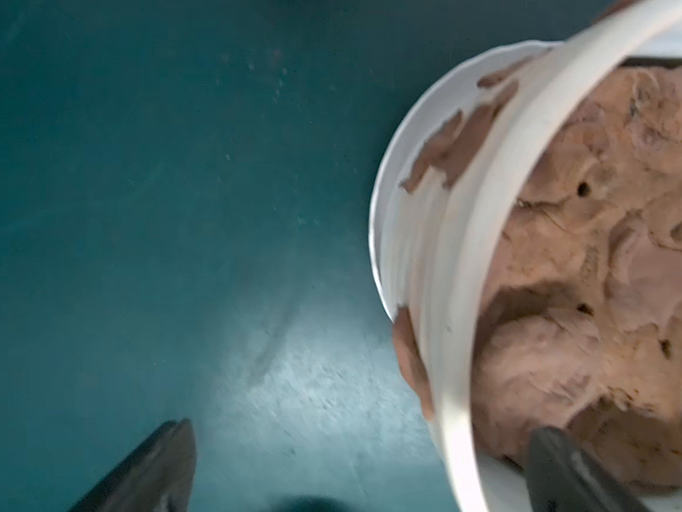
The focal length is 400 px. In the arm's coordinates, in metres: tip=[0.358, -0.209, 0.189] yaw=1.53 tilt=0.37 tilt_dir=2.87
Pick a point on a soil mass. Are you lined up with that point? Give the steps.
Soil mass: at (660, 278)
Where the gripper would land: (340, 274)
Gap right in the picture ≈ 0.124 m
Gap up in the picture ≈ 0.023 m
Picture right, in the arm's axes = (cos(yaw), sin(yaw)) = (cos(1.53), sin(1.53)) = (0.041, 0.999)
Picture up, in the arm's axes = (-sin(yaw), cos(yaw)) = (-0.999, 0.041)
Move = gap right * picture right + gap up * picture up = 0.124 * (0.041, 0.999) + 0.023 * (-0.999, 0.041) = (-0.018, 0.125) m
New position = tip + move = (0.358, -0.209) + (-0.018, 0.125) = (0.340, -0.084) m
Length of the move = sqrt((-0.018)^2 + 0.125^2) = 0.126 m
Lined up (within 0.02 m)? 0.126 >= 0.02, so no
